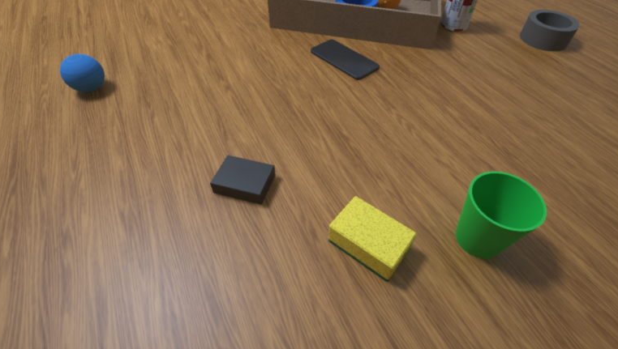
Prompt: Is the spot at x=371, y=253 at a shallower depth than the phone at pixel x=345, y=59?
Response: Yes.

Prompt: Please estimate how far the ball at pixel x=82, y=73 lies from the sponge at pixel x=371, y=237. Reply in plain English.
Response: approx 566 mm

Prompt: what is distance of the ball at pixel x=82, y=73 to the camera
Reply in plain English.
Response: Maybe 601 mm.

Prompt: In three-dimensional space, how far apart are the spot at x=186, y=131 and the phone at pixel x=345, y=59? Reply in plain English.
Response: It comes to 354 mm.

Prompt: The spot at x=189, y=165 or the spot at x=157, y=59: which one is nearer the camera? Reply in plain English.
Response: The nearer one is the spot at x=189, y=165.

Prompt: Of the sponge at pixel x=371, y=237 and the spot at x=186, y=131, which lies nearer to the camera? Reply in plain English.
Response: The sponge at pixel x=371, y=237 is closer.

